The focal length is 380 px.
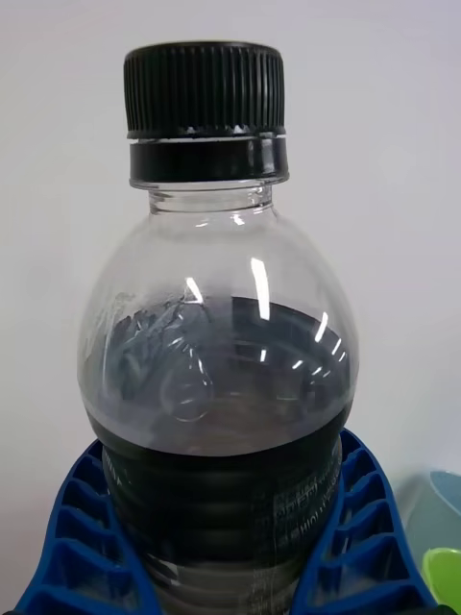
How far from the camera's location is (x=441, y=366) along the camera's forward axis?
0.505 meters

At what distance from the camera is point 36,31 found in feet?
0.757

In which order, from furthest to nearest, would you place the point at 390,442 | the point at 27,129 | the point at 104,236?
1. the point at 390,442
2. the point at 104,236
3. the point at 27,129

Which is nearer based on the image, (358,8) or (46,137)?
(46,137)

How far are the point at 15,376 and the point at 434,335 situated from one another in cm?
46.6

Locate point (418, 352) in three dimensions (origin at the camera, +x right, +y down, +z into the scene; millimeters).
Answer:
(239, 54, 475)

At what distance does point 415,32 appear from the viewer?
13.10 inches

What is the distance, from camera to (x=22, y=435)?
28.9 centimetres

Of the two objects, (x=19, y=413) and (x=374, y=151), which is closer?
(x=19, y=413)

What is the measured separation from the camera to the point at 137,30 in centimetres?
25.1

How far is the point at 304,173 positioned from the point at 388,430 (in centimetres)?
36.0

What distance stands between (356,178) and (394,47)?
0.112 meters

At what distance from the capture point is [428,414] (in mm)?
529

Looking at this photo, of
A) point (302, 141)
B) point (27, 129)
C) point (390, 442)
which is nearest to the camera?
point (27, 129)

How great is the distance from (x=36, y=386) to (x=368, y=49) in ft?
1.271

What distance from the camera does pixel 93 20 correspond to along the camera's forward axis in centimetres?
24.0

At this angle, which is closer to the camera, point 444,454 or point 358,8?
point 358,8

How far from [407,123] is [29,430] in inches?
16.88

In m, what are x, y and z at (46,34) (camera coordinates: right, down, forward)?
(-0.113, -0.171, 0.233)

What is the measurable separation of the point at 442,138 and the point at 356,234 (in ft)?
0.439

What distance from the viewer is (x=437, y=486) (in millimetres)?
551

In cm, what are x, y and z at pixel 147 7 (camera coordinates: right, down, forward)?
(-5.5, -20.3, 25.0)

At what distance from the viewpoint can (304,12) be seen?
29.0 cm
